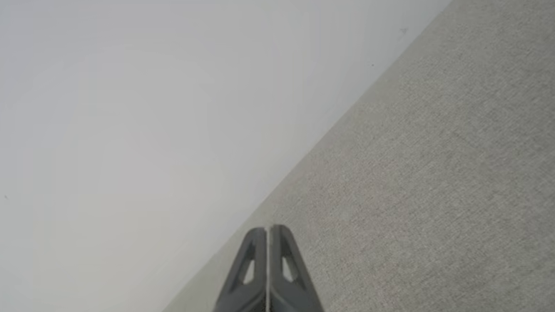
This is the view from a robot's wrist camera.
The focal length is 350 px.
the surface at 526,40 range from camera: 0.25 metres
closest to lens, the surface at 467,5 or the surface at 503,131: the surface at 503,131
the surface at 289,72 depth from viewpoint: 0.53 metres
